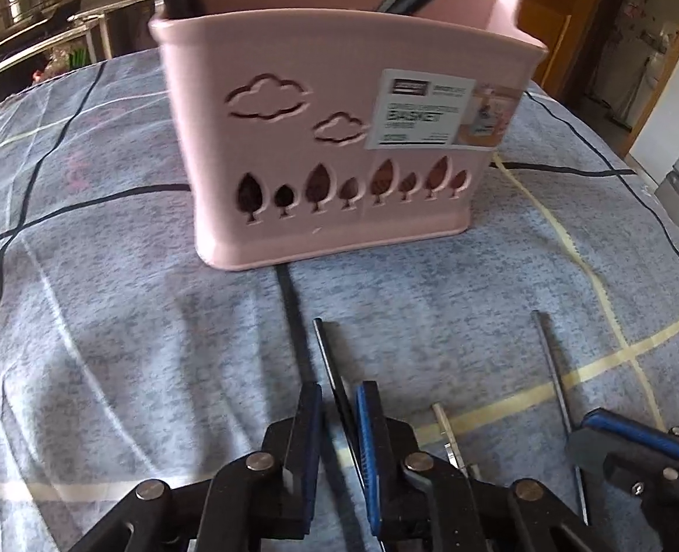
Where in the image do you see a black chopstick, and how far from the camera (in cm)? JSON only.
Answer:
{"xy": [325, 351], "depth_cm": 13.6}

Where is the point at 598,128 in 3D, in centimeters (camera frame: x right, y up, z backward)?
(224.2, 133.2, -233.0)

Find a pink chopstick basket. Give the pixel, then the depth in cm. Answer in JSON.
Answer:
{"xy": [335, 136], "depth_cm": 12.4}

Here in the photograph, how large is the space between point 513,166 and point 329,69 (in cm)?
19.1

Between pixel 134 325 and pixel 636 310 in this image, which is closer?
pixel 134 325

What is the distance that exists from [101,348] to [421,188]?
0.515ft

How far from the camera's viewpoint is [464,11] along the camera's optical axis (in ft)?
0.41

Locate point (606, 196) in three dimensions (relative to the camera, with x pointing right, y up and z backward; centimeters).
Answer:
(22.8, 7.2, -23.9)

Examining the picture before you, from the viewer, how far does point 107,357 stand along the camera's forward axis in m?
0.12

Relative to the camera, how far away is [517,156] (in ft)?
0.81

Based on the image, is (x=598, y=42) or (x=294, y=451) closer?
(x=294, y=451)

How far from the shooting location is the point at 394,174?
0.15 meters

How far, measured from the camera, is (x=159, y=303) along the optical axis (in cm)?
13.9

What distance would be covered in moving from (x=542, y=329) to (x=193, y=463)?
162mm

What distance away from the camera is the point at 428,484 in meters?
0.07

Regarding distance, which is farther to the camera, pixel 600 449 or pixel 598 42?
pixel 598 42

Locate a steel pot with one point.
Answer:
(25, 2)

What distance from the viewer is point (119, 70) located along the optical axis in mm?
298

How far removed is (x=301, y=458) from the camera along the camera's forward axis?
78mm

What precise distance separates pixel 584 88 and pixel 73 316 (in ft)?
11.71
